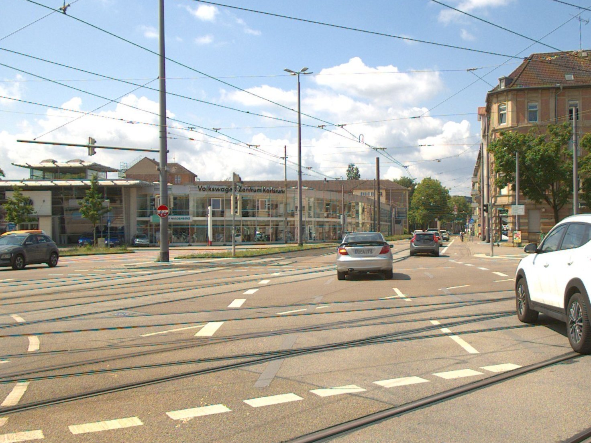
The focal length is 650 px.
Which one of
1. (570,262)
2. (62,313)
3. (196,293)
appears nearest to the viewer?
(570,262)

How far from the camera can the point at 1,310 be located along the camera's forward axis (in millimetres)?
12825

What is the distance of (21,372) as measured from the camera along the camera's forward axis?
705cm

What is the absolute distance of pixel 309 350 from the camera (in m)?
7.95

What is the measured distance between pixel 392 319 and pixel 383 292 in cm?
453

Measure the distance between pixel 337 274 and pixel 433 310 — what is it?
10.1 meters

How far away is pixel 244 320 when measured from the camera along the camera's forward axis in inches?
421

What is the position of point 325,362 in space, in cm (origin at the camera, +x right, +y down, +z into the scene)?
(33, 150, 721)

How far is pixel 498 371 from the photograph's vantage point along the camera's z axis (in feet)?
21.8

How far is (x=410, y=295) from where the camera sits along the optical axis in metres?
14.8

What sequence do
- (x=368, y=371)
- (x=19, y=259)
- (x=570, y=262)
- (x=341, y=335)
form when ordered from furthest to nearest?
(x=19, y=259)
(x=341, y=335)
(x=570, y=262)
(x=368, y=371)

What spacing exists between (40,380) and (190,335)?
288 cm

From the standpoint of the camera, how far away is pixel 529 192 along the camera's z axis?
2351 inches

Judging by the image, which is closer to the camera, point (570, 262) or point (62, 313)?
point (570, 262)

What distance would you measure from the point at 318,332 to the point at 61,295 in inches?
353

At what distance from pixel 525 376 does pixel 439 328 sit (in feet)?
10.7

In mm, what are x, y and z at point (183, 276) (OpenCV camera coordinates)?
(-3797, 1783, 22196)

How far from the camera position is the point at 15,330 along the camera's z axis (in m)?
9.90

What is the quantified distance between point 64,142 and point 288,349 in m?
29.0

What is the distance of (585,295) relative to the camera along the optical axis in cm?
777

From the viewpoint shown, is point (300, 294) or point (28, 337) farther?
point (300, 294)

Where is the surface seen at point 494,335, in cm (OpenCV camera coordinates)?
(271, 148, 871)
